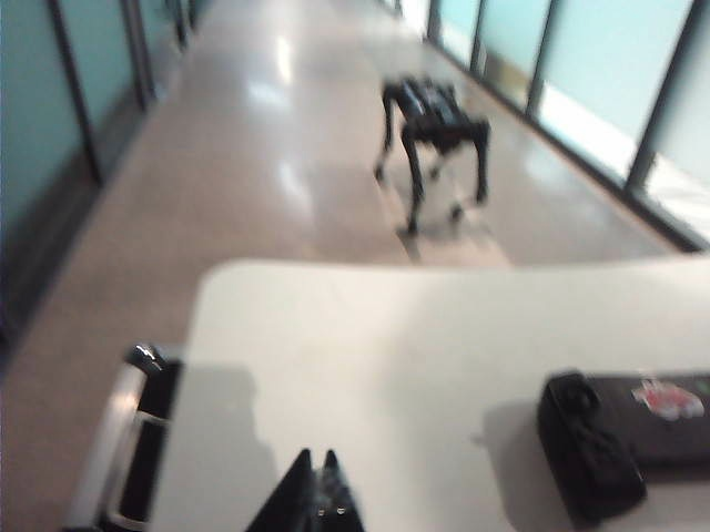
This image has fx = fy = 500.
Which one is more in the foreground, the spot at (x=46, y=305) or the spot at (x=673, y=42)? The spot at (x=46, y=305) is nearer the lens.
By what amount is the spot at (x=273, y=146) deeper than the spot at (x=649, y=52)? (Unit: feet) 1.8 feet more distance.
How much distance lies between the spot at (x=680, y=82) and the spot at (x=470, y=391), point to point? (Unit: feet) I'd say 6.8 feet.
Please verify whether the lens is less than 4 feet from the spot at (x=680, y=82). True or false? False
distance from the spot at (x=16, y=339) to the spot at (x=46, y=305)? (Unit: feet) Estimated: 0.6 feet.
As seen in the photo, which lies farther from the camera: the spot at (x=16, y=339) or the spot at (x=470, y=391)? The spot at (x=16, y=339) is further away.
